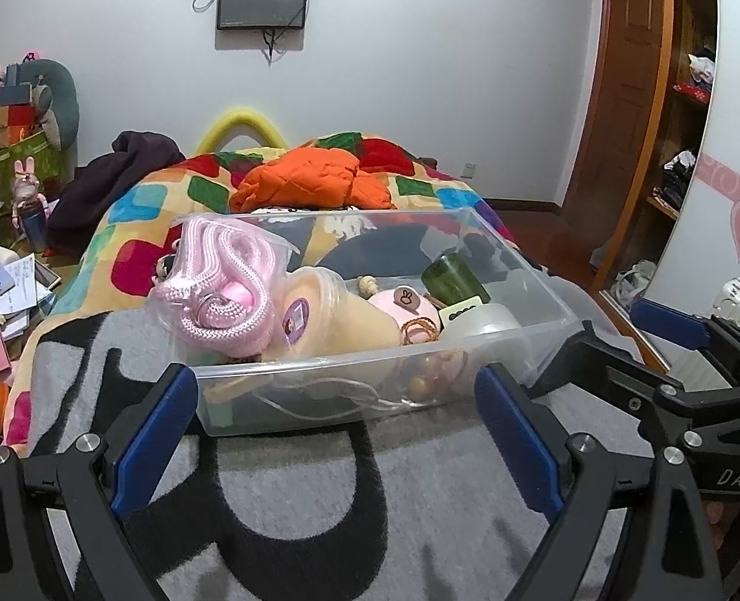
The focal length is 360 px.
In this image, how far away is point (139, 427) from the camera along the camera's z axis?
0.236 ft

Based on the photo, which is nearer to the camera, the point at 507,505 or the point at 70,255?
the point at 507,505

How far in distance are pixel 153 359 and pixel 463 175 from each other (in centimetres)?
216.3

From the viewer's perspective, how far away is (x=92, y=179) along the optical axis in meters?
0.651

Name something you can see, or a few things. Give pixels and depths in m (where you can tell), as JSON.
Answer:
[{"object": "patchwork quilt", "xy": [143, 205], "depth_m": 0.655}, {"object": "clear plastic bin", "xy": [541, 293]}, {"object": "green bottle", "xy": [453, 279], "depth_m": 0.297}, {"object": "orange jacket", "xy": [312, 181], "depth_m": 0.474}, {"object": "wooden shelf", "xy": [688, 64]}, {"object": "pink round case", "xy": [405, 303], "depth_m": 0.258}]

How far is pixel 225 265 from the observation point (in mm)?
199

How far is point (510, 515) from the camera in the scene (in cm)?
18.5

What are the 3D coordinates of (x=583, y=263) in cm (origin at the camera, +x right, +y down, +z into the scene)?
(129.0, -18.9, 188.9)

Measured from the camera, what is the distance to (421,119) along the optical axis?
1.777 metres

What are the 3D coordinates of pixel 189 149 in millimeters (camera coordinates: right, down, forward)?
(-889, -743, 1509)

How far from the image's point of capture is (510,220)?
2.224 metres

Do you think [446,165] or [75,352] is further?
[446,165]

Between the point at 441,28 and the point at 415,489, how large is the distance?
198.9 centimetres

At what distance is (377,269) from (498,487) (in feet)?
0.737

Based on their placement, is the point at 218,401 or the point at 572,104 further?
the point at 572,104

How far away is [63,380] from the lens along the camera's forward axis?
0.616 feet

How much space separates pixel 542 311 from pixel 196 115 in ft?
5.728

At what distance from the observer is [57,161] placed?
3.651 ft
